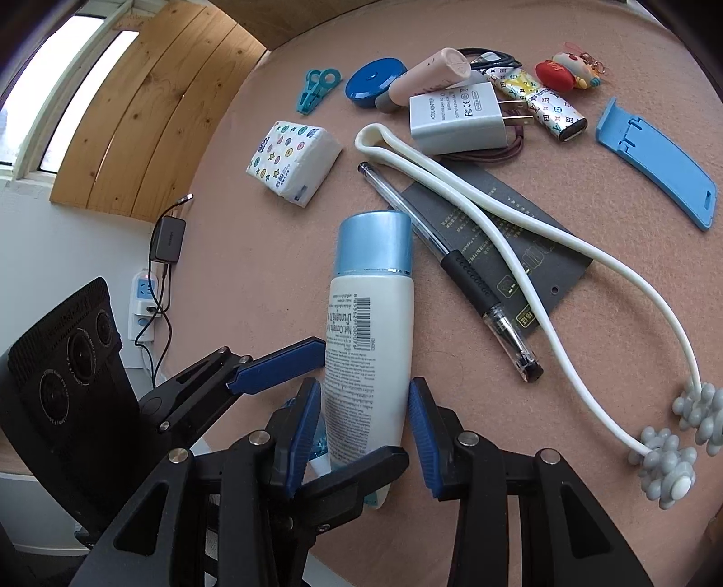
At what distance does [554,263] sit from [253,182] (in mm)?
256

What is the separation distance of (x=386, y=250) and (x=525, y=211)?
0.067 m

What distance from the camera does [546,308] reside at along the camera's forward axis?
3.86 inches

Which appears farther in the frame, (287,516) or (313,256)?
(313,256)

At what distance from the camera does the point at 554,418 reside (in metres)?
0.092

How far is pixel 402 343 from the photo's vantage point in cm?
11.5

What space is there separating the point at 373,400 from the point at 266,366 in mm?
64

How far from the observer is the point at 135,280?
36.4 cm

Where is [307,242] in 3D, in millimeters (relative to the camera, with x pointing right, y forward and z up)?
(-37, 182, 48)

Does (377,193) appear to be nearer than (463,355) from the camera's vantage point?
No

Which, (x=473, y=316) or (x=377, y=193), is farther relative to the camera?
(x=377, y=193)

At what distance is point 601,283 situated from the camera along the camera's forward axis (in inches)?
3.34

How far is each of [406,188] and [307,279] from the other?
85 mm

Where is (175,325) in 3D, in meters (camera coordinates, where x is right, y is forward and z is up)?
(-0.262, 0.327, -0.017)

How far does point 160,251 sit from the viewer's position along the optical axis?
0.317 m

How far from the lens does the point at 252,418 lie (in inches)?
8.03

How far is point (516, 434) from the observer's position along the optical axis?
0.100 m
